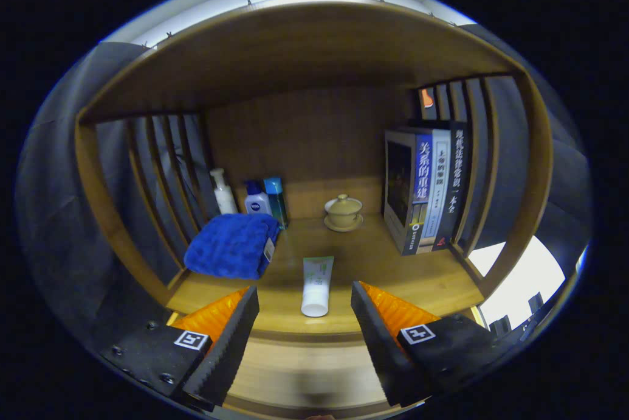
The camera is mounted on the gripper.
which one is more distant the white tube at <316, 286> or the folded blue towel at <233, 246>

the folded blue towel

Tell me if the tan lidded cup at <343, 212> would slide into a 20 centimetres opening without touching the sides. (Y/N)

Y

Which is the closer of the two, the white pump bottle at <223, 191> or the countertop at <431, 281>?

the countertop

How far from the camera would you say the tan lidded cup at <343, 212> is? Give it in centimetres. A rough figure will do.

42 centimetres

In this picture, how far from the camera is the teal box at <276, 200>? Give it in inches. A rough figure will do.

19 inches

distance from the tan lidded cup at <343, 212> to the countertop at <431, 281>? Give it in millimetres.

241 millimetres

